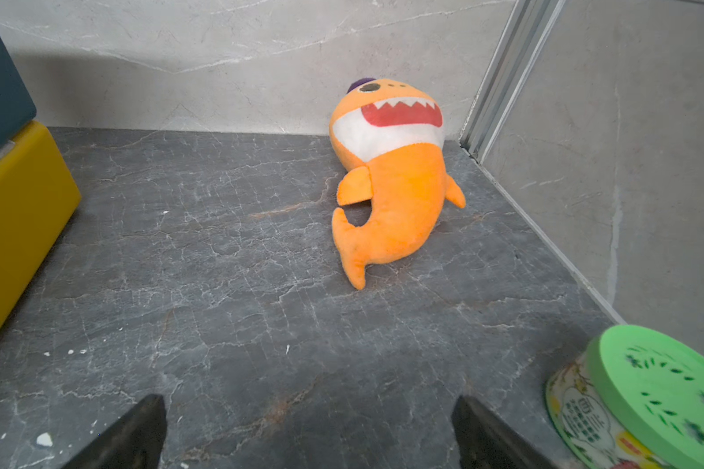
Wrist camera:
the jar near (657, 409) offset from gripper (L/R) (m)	0.16 to the right
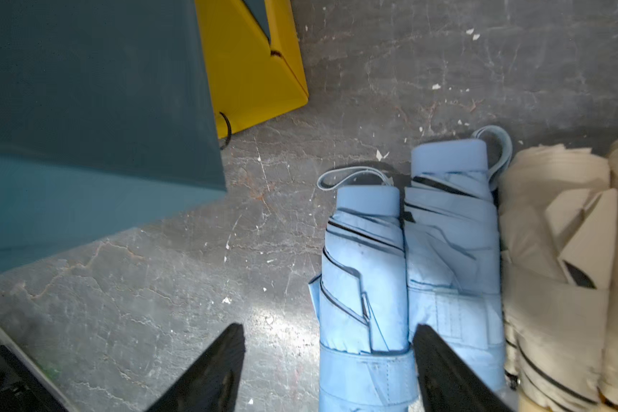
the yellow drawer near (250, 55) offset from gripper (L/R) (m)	0.06 to the left
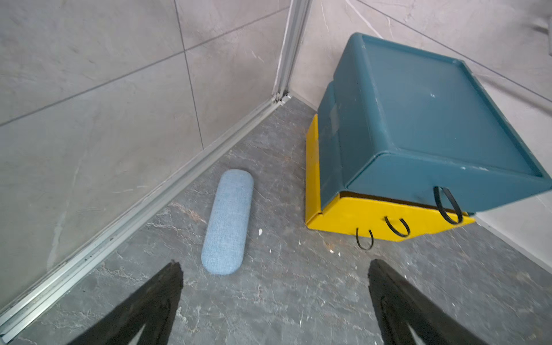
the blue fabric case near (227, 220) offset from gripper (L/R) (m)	0.07 to the left
